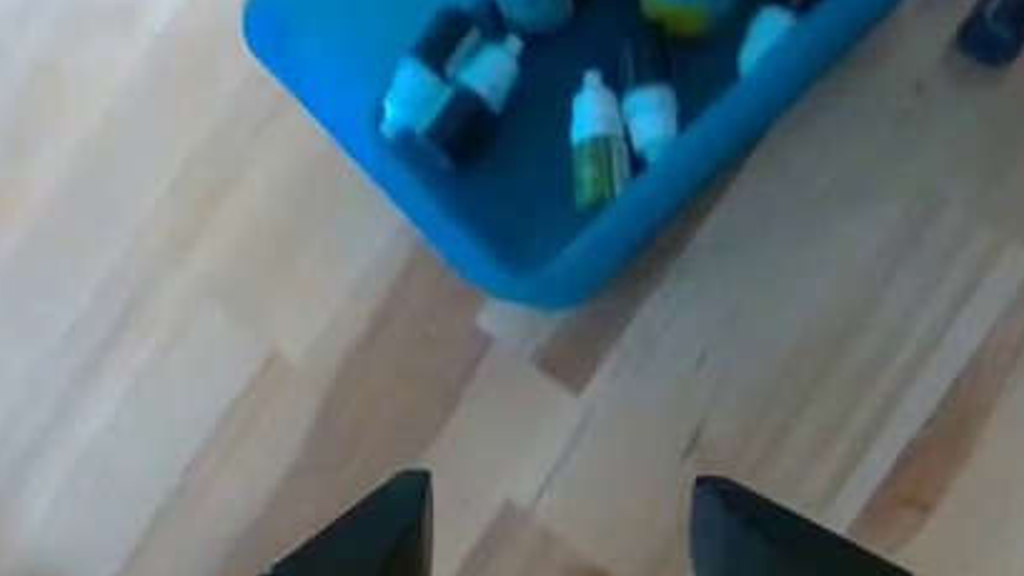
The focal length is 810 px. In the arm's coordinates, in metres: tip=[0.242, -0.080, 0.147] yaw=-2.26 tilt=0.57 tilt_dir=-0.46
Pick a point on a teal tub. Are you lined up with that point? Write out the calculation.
Teal tub: at (449, 118)
Going straight down, the gripper lands at: (607, 533)
Offset right in the picture ~ -0.047 m
Offset up in the picture ~ 0.132 m
Picture right, in the arm's axes = (cos(yaw), sin(yaw)) = (cos(-2.26), sin(-2.26)) = (-0.636, -0.772)
Picture up, in the arm's axes = (-sin(yaw), cos(yaw)) = (0.772, -0.636)
Move = offset right * picture right + offset up * picture up = -0.047 * (-0.636, -0.772) + 0.132 * (0.772, -0.636) = (0.132, -0.048) m
Goal = tip + move = (0.242, -0.080) + (0.132, -0.048) = (0.374, -0.128) m
Length of the move = sqrt(0.132**2 + (-0.048)**2) = 0.140 m
Lined up (within 0.02 m)? 0.140 >= 0.02, so no
